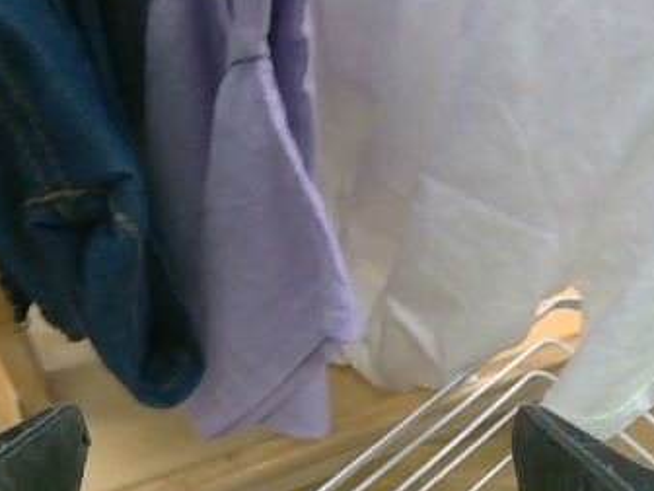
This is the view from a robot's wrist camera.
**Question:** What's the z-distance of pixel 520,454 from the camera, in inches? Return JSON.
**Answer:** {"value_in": 5.6}

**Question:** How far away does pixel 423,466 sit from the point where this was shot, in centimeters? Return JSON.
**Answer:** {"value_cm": 50.8}

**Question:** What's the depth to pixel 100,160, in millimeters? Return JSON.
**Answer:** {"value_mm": 218}

